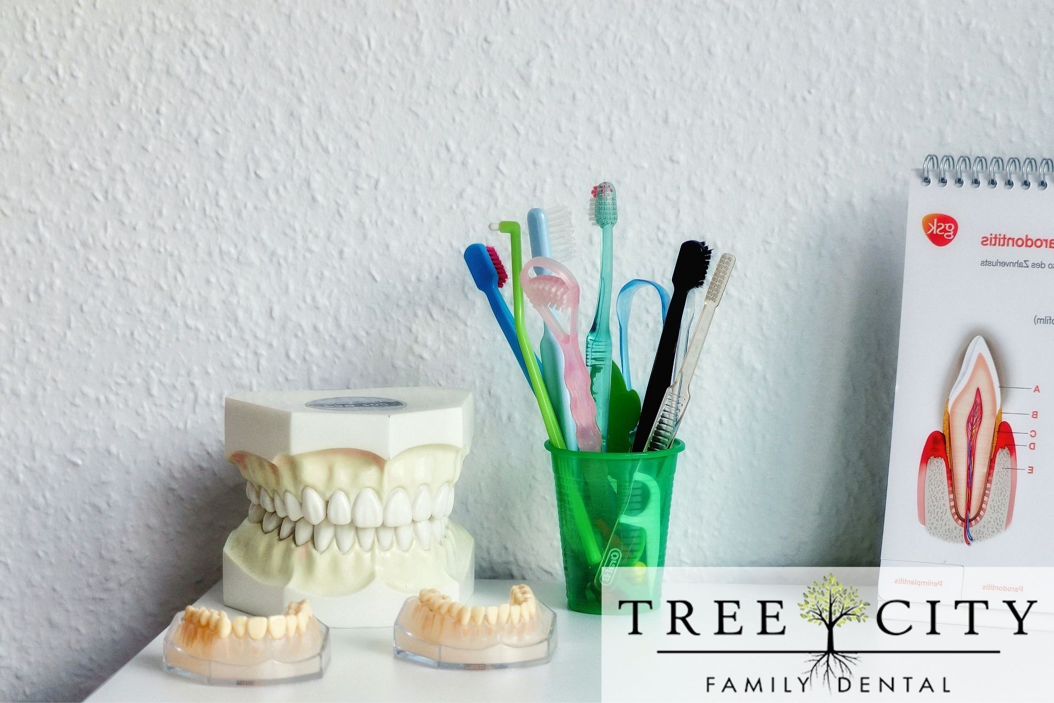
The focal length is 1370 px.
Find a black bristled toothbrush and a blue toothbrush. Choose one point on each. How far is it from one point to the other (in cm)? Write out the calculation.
Black bristled toothbrush: at (672, 332), depth ≈ 60.7 cm
Blue toothbrush: at (548, 340), depth ≈ 61.2 cm
Difference across the image ≈ 5.5 cm
Depth difference = 61.2 - 60.7 = 0.5 cm
Straight-line distance = √(difference across the image² + depth difference²) = √(5.5² + 0.5²) = 5.5 cm
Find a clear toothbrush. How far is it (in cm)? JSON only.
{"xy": [604, 306], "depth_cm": 62.0}
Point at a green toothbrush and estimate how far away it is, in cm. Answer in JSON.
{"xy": [540, 384], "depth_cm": 61.5}
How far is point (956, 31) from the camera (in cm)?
67.1
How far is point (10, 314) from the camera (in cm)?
67.0
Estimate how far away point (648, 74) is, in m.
0.67
